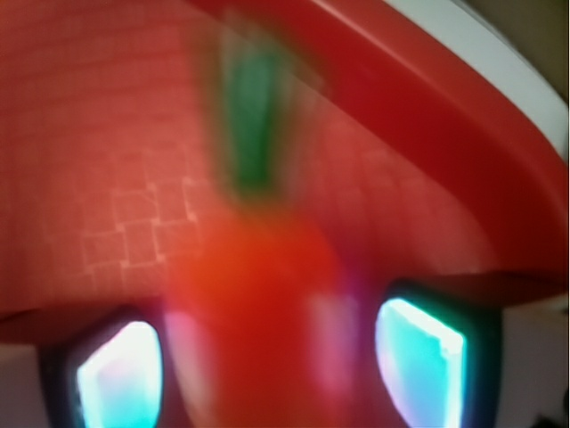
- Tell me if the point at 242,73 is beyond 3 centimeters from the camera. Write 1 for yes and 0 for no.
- 1
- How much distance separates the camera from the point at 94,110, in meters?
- Around 0.067 meters
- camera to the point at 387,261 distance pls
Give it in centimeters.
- Around 7.3 centimeters
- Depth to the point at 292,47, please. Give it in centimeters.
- Around 7.3 centimeters
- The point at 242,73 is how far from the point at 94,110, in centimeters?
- Around 3.7 centimeters
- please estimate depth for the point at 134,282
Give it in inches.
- Around 2.6 inches
